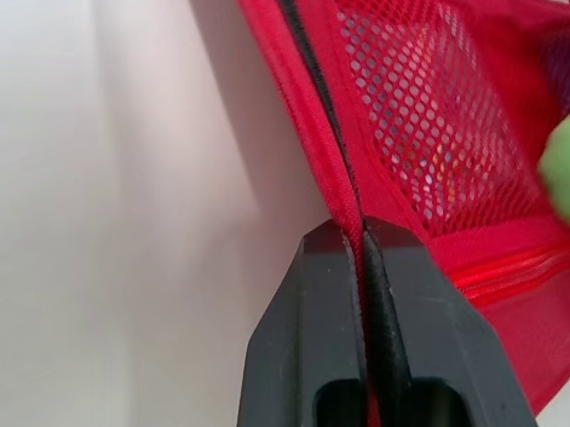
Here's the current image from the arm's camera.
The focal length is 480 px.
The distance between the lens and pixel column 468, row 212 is 14.2 cm.
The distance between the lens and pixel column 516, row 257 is 14.0 cm.
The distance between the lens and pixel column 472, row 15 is 17.4 cm.
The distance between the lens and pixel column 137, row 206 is 10.5 cm.
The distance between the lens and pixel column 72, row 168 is 10.0 cm.
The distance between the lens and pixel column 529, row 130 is 17.4 cm.
